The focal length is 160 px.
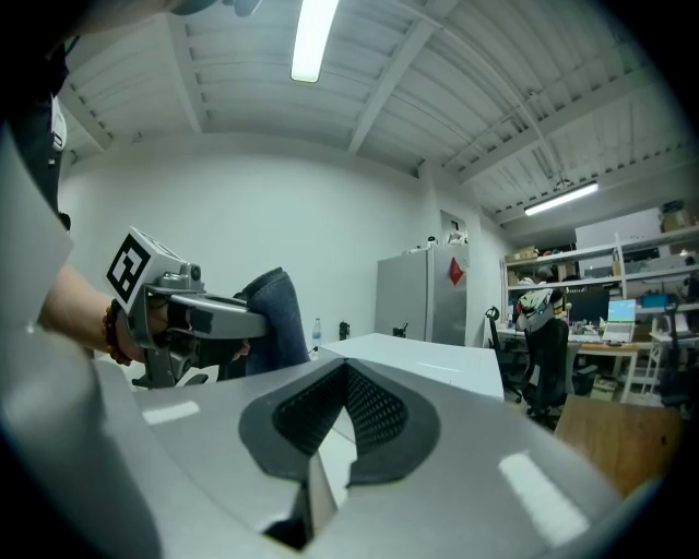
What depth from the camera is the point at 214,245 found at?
1.077 meters

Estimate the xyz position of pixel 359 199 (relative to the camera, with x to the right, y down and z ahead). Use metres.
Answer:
(0.106, -0.770, 1.530)

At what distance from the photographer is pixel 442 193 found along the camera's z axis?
1.649 meters

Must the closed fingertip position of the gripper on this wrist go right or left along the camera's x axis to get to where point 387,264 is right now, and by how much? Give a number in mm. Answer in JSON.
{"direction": "right", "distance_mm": 313}

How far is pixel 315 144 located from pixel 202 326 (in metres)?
1.967

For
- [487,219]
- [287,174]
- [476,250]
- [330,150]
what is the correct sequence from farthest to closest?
[487,219], [476,250], [330,150], [287,174]

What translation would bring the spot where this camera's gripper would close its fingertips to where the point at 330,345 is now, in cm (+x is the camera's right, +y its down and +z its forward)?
(-5.1, 15.7, 37.7)

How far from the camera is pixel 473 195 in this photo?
6.262 feet

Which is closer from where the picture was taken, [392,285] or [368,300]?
[392,285]

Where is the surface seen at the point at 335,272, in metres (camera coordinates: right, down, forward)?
(-0.112, -0.042, 1.382)

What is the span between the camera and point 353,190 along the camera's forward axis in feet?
4.977

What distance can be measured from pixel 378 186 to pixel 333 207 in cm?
60.4

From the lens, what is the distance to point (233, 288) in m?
1.103

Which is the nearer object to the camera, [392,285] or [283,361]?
[283,361]

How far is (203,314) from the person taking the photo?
11.8 cm

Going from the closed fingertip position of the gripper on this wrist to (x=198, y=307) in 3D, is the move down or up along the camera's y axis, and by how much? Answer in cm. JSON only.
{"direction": "up", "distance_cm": 2.6}

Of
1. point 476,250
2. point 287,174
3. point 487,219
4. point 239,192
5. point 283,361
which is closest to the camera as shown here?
point 283,361

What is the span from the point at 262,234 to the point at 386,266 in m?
1.032

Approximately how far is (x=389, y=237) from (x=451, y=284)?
0.791 m

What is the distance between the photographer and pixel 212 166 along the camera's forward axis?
1086 mm

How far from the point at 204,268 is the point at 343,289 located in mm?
1143

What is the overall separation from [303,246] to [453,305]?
1.222 m

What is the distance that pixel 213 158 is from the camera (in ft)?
3.571

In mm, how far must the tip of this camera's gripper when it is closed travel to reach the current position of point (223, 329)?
110

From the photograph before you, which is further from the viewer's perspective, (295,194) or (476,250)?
(476,250)

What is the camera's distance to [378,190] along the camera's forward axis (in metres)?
1.616

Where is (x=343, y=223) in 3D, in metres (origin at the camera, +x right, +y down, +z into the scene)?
(-0.051, -0.490, 1.447)
